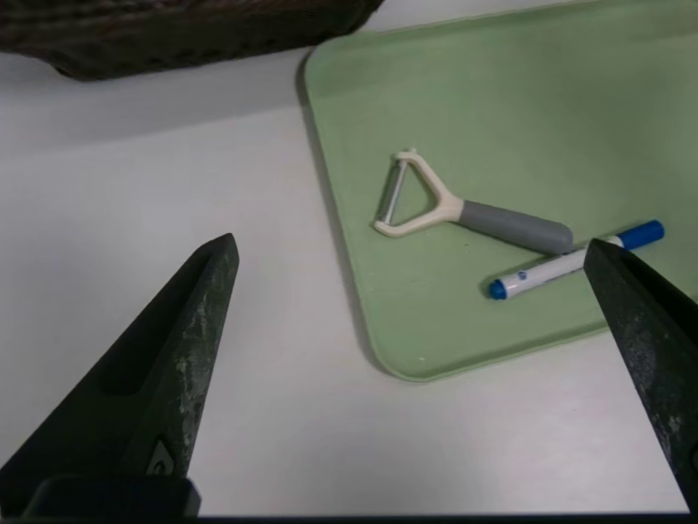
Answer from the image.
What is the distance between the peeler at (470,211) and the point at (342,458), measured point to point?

19.2 centimeters

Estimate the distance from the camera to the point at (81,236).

33.8 centimeters

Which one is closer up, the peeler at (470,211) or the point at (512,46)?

the peeler at (470,211)

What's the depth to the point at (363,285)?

33.5 centimeters

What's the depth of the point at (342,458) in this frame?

31.2 centimeters

